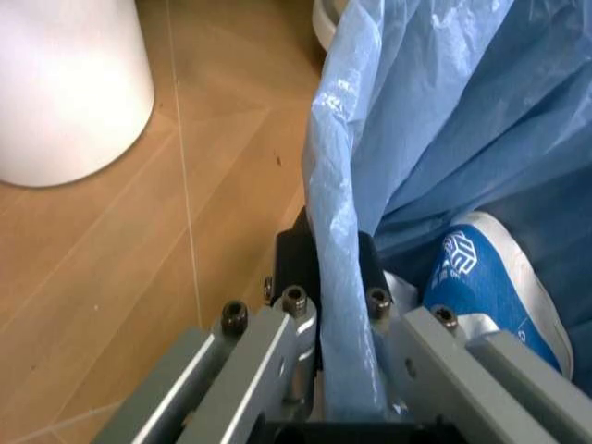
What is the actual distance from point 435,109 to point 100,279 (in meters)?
0.52

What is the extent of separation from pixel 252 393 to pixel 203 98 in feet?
2.29

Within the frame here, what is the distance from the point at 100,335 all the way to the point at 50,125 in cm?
26.7

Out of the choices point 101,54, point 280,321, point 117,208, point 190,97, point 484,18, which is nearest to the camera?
point 280,321

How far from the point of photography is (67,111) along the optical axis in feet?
1.57

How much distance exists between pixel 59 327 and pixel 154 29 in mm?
609

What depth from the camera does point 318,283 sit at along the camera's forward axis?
0.10 metres

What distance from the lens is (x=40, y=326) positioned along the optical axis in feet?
1.46

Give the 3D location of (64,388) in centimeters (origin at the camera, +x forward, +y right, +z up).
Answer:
(41.4, -32.0, -17.1)

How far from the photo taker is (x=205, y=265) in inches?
20.16

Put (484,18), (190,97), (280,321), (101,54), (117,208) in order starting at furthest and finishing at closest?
1. (190,97)
2. (117,208)
3. (101,54)
4. (484,18)
5. (280,321)

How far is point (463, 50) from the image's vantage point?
14.1 centimetres

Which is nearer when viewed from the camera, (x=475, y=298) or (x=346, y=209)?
(x=346, y=209)

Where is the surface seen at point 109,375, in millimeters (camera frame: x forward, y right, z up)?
(426, -264, -162)

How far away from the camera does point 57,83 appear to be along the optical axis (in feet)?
1.47

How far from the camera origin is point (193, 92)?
0.69 metres

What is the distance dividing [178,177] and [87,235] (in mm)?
172

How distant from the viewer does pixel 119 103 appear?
54.5 cm

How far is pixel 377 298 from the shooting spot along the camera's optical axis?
9.2 centimetres

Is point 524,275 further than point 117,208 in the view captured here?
No

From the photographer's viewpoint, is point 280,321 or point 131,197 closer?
point 280,321

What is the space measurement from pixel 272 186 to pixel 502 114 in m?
0.46

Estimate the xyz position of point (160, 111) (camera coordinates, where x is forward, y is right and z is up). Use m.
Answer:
(0.660, -0.295, 0.189)
